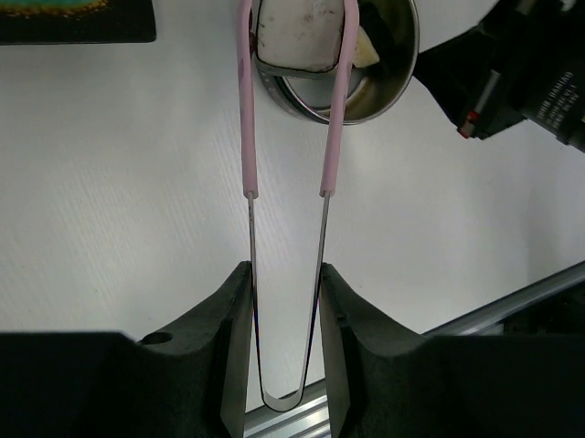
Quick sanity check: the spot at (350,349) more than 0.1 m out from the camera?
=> no
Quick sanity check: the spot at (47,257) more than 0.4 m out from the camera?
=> no
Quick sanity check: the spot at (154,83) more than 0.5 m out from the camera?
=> no
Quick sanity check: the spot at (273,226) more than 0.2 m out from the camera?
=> yes
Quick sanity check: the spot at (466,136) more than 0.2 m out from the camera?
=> yes
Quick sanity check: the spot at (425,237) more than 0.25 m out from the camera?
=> yes
